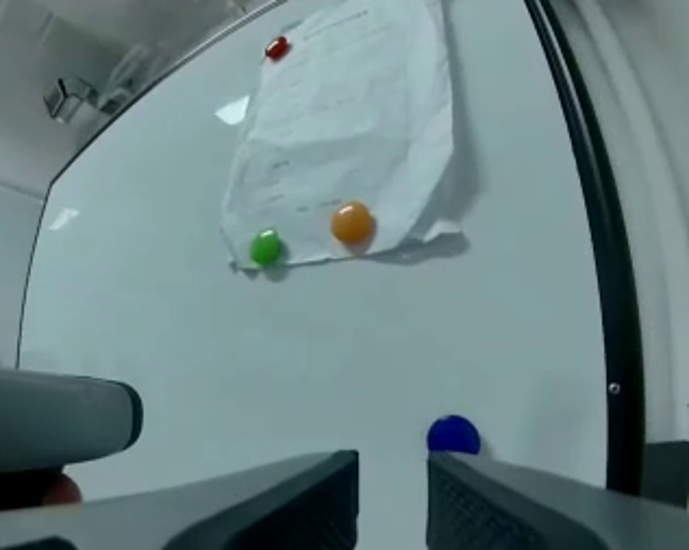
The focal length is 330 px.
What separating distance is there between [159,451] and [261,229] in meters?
0.24

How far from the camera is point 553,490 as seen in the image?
0.229ft

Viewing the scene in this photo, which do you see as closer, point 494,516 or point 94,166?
point 494,516

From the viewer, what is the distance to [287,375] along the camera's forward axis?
0.751 ft

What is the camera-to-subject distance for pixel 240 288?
0.27 m

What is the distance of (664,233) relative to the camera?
13.3cm

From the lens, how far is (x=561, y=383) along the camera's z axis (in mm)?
144

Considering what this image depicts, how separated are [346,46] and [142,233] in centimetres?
31.7

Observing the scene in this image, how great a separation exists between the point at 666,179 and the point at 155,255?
458 millimetres

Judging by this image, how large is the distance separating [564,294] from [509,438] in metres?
0.08

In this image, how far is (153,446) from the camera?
11.60 inches

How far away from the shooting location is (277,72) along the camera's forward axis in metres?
0.33

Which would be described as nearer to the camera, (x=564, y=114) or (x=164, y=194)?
(x=564, y=114)

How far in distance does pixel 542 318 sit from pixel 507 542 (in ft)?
0.41

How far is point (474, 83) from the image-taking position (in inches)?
8.24

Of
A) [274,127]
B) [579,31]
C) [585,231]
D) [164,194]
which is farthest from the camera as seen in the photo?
[164,194]

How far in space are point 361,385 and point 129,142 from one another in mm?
564

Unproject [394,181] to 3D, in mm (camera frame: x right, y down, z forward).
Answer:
(34, -65, 220)

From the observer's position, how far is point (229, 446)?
9.56 inches

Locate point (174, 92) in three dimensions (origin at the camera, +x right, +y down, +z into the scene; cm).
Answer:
(-26.4, -28.1, 45.4)

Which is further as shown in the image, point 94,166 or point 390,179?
point 94,166

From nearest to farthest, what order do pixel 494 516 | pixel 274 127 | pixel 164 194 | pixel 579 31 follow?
1. pixel 494 516
2. pixel 579 31
3. pixel 274 127
4. pixel 164 194

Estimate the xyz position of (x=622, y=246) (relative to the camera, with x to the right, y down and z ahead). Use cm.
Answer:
(15.0, -1.8, 14.3)
